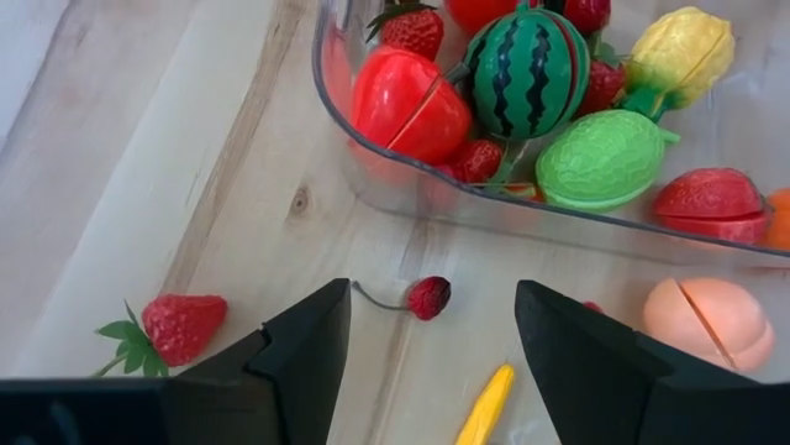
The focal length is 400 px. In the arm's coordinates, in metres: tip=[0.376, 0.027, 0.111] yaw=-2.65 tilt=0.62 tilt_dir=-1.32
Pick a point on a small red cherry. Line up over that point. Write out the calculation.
Small red cherry: at (430, 297)
Where the gripper would land: (386, 311)
Offset right in the image ~ 0.019 m
Offset up in the image ~ 0.007 m
Image right, in the arm's axes = (cos(yaw), sin(yaw)) = (cos(-2.65), sin(-2.65)) = (-0.882, -0.472)
Image up, in the arm's axes = (-sin(yaw), cos(yaw)) = (0.472, -0.882)
Move = offset right * image right + offset up * image up = 0.019 * (-0.882, -0.472) + 0.007 * (0.472, -0.882) = (-0.013, -0.015) m
Goal = tip + move = (0.376, 0.027) + (-0.013, -0.015) = (0.363, 0.012) m
Length of the move = sqrt((-0.013)**2 + (-0.015)**2) = 0.01985 m
Lined up before moving (within 0.02 m)? 0.01985 < 0.02, so yes
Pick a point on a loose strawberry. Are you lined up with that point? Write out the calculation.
Loose strawberry: at (183, 324)
Where the gripper would land: (386, 311)
Offset right in the image ~ -0.091 m
Offset up in the image ~ -0.006 m
Image right, in the arm's axes = (cos(yaw), sin(yaw)) = (cos(-2.65), sin(-2.65)) = (-0.882, -0.472)
Image up, in the arm's axes = (-sin(yaw), cos(yaw)) = (0.472, -0.882)
Move = offset right * image right + offset up * image up = -0.091 * (-0.882, -0.472) + (-0.006) * (0.472, -0.882) = (0.077, 0.048) m
Goal = tip + move = (0.376, 0.027) + (0.077, 0.048) = (0.453, 0.075) m
Length of the move = sqrt(0.077**2 + 0.048**2) = 0.091 m
Lined up (within 0.02 m)? 0.091 >= 0.02, so no
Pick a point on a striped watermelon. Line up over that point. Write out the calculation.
Striped watermelon: at (526, 74)
Where the gripper would land: (386, 311)
Offset right in the image ~ 0.053 m
Offset up in the image ~ 0.100 m
Image right, in the arm's axes = (cos(yaw), sin(yaw)) = (cos(-2.65), sin(-2.65)) = (-0.882, -0.472)
Image up, in the arm's axes = (-sin(yaw), cos(yaw)) = (0.472, -0.882)
Move = offset right * image right + offset up * image up = 0.053 * (-0.882, -0.472) + 0.100 * (0.472, -0.882) = (0.000, -0.113) m
Goal = tip + move = (0.376, 0.027) + (0.000, -0.113) = (0.376, -0.086) m
Length of the move = sqrt(0.000**2 + (-0.113)**2) = 0.113 m
Lined up before moving (within 0.02 m)? 0.113 >= 0.02, so no
